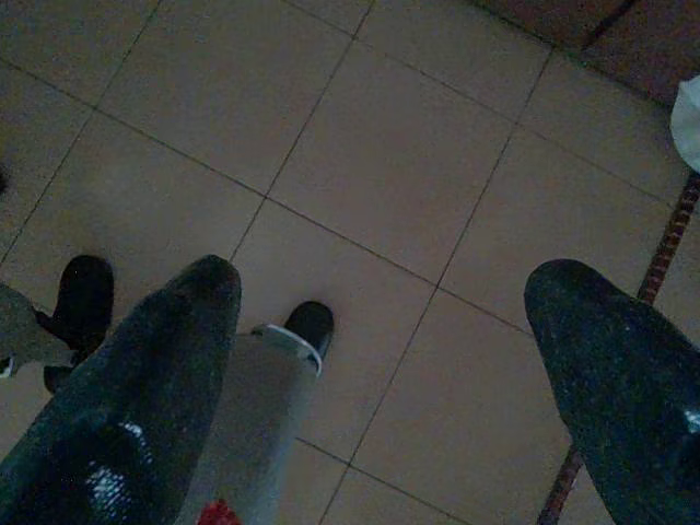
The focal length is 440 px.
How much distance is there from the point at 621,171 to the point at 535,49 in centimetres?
23.7

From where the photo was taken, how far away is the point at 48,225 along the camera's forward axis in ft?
2.126

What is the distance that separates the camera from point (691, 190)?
697 mm

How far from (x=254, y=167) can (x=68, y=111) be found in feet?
0.944

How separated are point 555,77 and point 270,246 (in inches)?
20.63

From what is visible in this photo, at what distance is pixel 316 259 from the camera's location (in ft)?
2.188

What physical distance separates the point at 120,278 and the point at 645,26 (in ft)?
2.656

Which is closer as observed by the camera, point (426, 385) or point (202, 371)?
point (202, 371)

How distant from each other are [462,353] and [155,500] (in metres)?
0.650

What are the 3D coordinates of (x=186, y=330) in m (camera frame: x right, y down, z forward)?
(-0.026, 0.012, 0.071)

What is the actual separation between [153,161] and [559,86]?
643 mm

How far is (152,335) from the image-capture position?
0.218 ft

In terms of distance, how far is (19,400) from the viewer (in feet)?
2.100

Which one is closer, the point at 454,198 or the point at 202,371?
the point at 202,371

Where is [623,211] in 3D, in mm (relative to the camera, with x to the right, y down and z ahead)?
(436, -67, 691)

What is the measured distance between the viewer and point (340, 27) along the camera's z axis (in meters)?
0.690

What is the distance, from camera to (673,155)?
70.3 cm

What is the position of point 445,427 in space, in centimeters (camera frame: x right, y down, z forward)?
(14.7, 25.9, 65.9)

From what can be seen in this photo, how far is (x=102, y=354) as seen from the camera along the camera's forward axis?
0.064 m

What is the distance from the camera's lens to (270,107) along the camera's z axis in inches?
26.51
